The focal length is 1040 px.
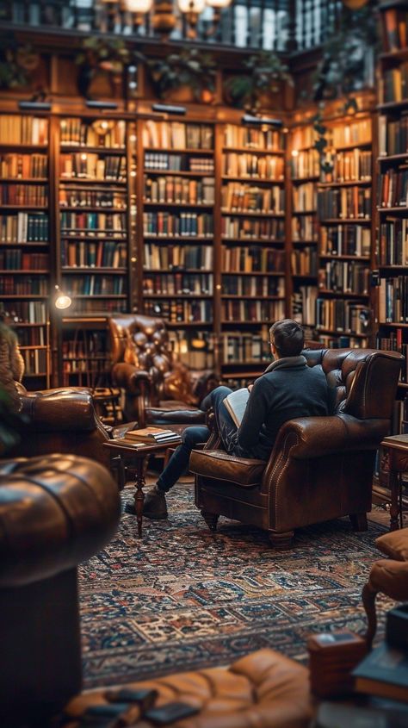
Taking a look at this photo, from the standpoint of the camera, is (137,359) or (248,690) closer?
(248,690)

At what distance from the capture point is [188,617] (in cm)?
459

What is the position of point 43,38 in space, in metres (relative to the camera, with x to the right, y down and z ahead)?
(-1.46, -2.95, 9.41)

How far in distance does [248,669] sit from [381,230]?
4857mm

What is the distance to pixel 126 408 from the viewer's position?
28.2 feet

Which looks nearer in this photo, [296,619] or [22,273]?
[296,619]

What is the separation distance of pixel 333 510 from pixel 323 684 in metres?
2.81

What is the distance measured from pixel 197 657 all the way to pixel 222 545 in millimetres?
1699

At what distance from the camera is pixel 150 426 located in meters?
7.23

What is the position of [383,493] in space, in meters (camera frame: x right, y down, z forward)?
(1.18, 0.85, 6.82)

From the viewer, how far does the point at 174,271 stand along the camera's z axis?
9977mm

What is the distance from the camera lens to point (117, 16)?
9.81 metres

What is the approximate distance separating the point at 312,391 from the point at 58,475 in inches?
108

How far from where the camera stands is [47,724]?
319cm

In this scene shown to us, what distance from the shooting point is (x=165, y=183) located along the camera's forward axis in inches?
389

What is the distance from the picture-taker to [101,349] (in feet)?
32.0

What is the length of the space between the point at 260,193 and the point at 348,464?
4.83 meters

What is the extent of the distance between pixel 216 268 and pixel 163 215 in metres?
0.71

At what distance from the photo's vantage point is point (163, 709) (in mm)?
2797

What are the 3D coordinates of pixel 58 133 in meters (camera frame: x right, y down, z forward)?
(-1.33, -2.10, 9.41)

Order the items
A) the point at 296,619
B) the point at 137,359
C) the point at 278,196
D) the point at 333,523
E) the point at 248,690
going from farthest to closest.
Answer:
1. the point at 278,196
2. the point at 137,359
3. the point at 333,523
4. the point at 296,619
5. the point at 248,690

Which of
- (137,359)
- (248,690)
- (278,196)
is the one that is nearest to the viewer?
(248,690)

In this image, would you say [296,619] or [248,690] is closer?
[248,690]
